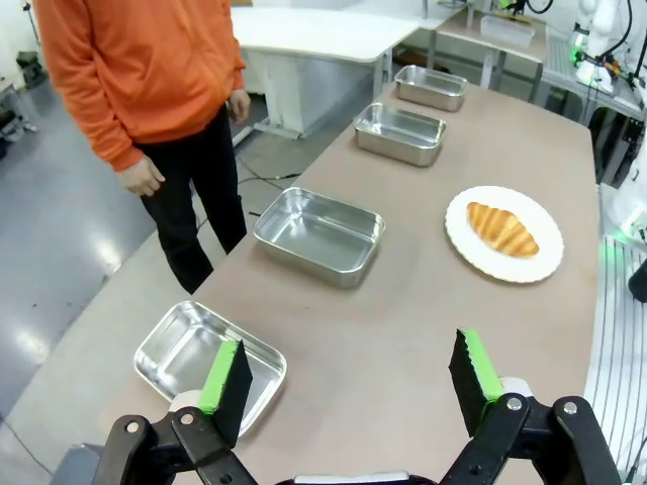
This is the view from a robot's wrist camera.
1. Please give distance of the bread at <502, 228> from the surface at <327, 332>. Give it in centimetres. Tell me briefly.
Best guess: 33.2 centimeters.
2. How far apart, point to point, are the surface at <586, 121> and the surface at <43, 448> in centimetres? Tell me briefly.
It's about 296.2 centimeters.
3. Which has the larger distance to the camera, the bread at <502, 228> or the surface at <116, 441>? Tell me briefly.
The farther one is the bread at <502, 228>.
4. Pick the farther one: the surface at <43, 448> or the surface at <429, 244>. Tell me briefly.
The surface at <43, 448> sits farther back.
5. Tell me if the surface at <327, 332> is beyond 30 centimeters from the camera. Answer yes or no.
yes
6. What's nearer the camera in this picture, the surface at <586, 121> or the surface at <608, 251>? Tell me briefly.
The surface at <608, 251> is closest.
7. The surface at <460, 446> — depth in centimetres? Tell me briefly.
Its depth is about 38.8 centimeters.
